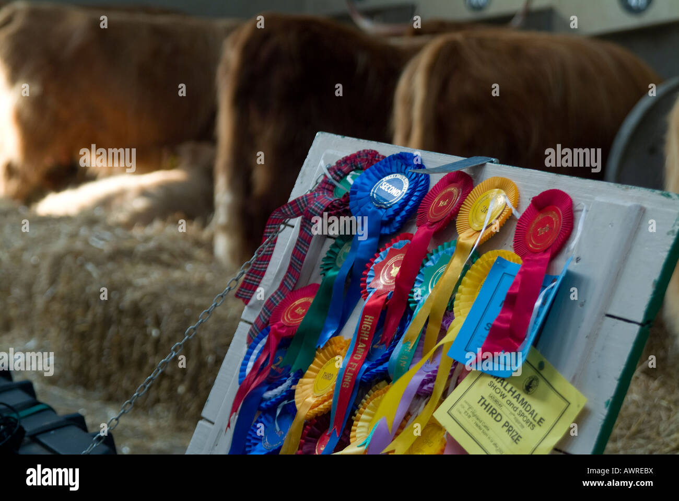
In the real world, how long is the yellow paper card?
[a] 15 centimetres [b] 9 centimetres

a

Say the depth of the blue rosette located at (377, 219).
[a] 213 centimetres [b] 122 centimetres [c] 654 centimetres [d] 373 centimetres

b

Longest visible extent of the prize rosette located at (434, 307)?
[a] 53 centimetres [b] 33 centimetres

b

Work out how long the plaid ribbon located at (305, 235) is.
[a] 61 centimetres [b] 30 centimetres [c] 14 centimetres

b

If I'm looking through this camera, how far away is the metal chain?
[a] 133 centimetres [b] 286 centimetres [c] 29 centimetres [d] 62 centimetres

a

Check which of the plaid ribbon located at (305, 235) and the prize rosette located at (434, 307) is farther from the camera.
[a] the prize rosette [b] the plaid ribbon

b

